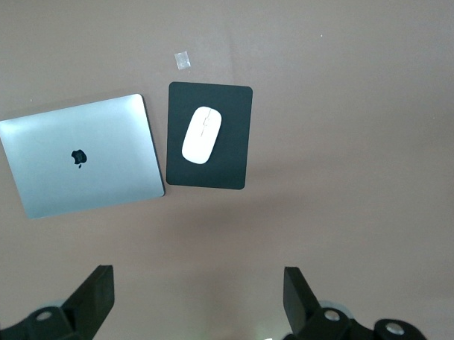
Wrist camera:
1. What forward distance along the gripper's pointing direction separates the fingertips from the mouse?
41.5 cm
